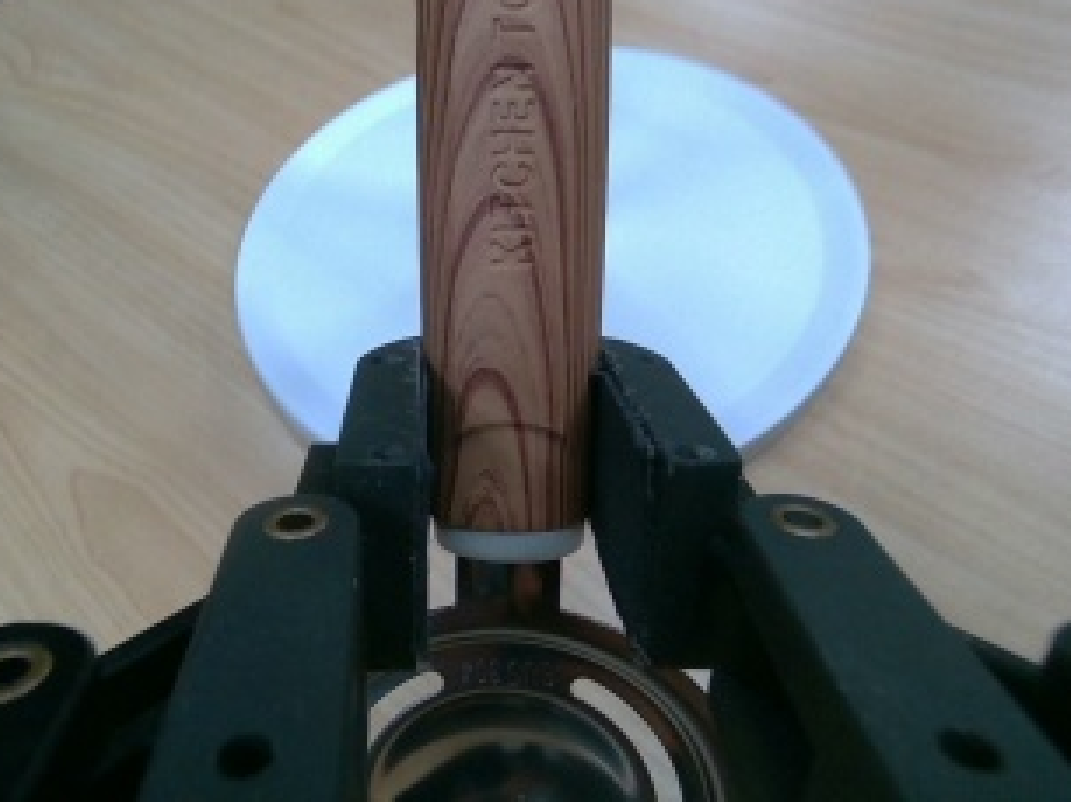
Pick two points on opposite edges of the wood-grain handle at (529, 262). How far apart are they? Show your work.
True span ≈ 2.2 cm
Opposite edges: (421, 262), (600, 262)
Span in pixels = 600 − 421 = 179 px
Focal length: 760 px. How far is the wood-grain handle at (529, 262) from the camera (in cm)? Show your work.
Distance from the camera = focal length × true span / span in pixels = 760 × 2.2 / 179 = 9.3 cm
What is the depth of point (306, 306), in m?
0.250
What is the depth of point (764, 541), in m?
0.069
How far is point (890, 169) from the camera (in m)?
0.267
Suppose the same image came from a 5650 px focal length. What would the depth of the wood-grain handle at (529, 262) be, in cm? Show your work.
Distance from the camera = focal length × true span / span in pixels = 5650 × 2.2 / 179 = 69.4 cm
